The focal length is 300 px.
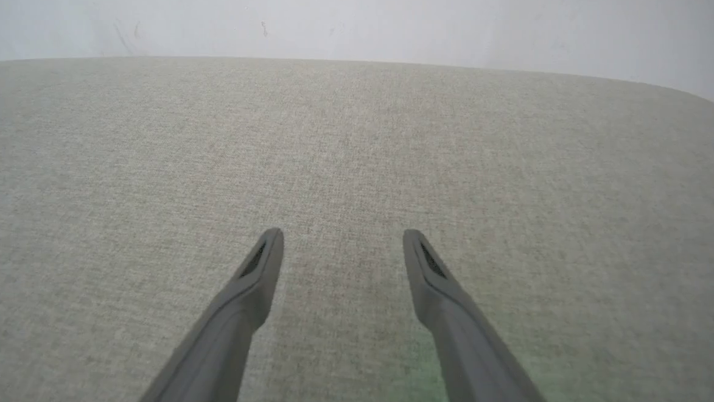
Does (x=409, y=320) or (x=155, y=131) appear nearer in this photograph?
(x=409, y=320)

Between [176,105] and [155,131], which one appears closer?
[155,131]

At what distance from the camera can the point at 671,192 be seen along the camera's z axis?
15.6 cm

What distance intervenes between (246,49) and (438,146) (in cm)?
43.3

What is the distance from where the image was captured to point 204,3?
0.434 m

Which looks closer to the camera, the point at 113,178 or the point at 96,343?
the point at 96,343

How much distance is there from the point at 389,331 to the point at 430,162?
93 millimetres

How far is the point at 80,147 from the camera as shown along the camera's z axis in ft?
0.535

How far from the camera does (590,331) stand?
0.101m

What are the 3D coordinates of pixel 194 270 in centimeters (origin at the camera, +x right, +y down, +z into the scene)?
(-6.1, 2.6, 11.0)

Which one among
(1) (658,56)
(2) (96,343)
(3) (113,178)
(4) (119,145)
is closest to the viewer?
(2) (96,343)

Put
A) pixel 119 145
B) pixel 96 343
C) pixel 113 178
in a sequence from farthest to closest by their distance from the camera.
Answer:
pixel 119 145, pixel 113 178, pixel 96 343

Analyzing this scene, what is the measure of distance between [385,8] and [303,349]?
0.452 m

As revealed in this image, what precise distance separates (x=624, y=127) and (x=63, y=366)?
322 millimetres

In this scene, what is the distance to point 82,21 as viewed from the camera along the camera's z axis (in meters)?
0.469

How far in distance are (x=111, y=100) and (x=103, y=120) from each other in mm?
36

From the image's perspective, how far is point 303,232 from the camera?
12.4 centimetres

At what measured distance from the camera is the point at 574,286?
0.369 feet

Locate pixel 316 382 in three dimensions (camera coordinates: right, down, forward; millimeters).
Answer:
(-12, 54, 89)

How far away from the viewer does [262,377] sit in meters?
0.089

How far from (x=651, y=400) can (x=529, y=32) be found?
1.512 ft

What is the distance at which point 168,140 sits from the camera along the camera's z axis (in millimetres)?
170

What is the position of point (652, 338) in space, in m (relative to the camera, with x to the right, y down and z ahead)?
(0.099, 0.046, 0.100)
